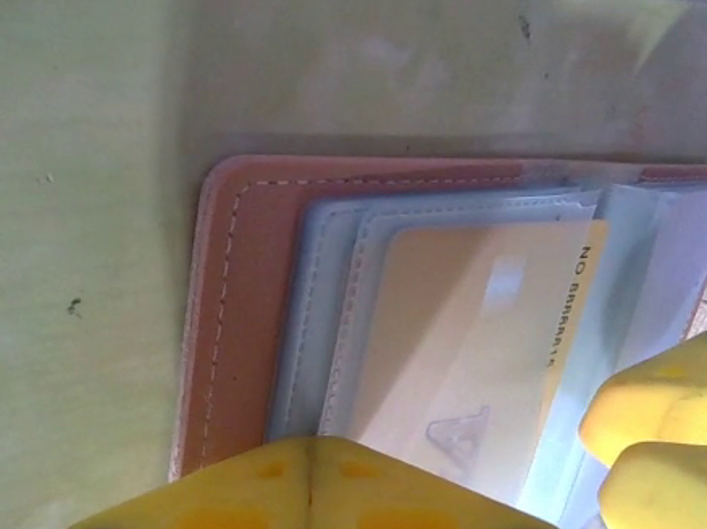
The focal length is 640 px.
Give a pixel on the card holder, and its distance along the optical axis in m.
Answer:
(249, 313), 0.082 m

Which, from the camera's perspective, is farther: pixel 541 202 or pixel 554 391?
pixel 554 391

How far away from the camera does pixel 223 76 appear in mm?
70

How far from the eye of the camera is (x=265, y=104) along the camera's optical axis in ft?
0.246

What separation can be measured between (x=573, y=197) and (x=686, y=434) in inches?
2.02

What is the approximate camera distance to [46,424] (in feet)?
0.240

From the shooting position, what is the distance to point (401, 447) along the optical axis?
0.108 meters

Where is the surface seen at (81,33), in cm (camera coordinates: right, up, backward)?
(-2.6, 2.2, -5.8)

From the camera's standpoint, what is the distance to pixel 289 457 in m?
0.083

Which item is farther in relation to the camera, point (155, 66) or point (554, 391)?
point (554, 391)

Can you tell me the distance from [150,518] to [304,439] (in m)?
0.026

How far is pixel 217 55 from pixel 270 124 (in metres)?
0.011

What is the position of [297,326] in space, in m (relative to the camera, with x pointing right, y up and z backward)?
(-0.008, -0.008, -0.085)

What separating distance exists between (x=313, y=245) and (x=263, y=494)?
0.099ft

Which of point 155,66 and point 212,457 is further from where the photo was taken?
point 212,457

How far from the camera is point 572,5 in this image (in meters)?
0.106

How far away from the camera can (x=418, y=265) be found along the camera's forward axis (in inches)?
3.67

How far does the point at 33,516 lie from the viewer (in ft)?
0.254
